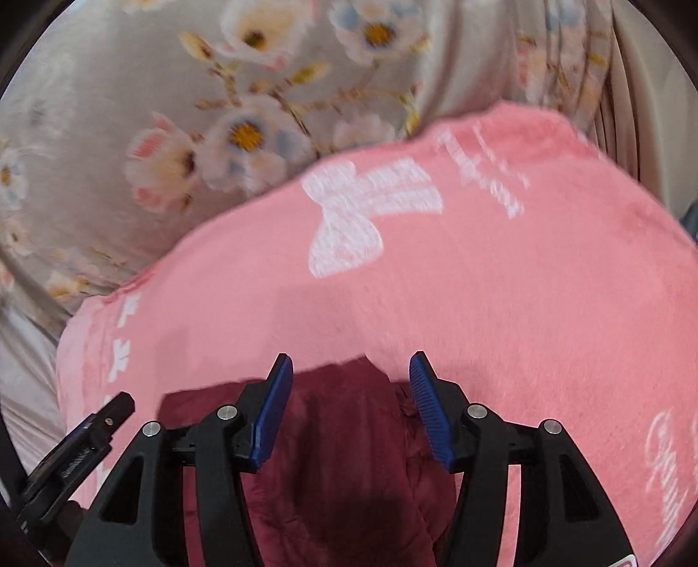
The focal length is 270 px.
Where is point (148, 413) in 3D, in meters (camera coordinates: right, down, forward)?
(-0.347, 0.207, 0.332)

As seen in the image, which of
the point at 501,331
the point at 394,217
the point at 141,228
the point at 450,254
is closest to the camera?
the point at 501,331

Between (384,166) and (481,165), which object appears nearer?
(481,165)

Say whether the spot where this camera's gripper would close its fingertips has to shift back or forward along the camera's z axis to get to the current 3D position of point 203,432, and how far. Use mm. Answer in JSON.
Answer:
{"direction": "back", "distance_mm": 64}

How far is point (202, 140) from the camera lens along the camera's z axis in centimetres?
38.4

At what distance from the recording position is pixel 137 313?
50.3 centimetres

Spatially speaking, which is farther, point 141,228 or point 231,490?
point 141,228

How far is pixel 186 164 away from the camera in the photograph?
0.405 m

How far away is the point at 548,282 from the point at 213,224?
615 mm

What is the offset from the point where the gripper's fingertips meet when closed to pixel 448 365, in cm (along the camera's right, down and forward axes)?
(9.0, 3.1, 10.4)

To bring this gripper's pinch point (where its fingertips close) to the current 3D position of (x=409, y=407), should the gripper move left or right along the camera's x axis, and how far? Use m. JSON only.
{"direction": "right", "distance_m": 0.051}

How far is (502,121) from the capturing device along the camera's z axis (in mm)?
396

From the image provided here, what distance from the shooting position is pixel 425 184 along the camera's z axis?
1.345ft

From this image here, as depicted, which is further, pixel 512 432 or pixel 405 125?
pixel 405 125

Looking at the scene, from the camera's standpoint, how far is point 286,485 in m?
0.196

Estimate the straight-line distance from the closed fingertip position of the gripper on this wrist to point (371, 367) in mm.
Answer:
137

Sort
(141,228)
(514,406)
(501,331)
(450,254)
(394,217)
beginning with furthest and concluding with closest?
(141,228)
(394,217)
(450,254)
(501,331)
(514,406)

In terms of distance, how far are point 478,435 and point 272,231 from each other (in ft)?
1.481

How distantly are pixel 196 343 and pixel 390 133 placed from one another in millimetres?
540

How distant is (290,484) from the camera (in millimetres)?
196

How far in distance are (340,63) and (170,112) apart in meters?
0.307

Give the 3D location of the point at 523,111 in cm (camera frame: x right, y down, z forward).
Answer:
(35.8, -37.5, 38.1)

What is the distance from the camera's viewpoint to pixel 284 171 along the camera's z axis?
51.5 centimetres

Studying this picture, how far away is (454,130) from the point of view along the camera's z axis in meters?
0.433

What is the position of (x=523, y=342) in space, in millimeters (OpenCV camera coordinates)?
(164, 47, 216)

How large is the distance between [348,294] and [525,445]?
0.906 feet

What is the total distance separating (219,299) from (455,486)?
0.411m
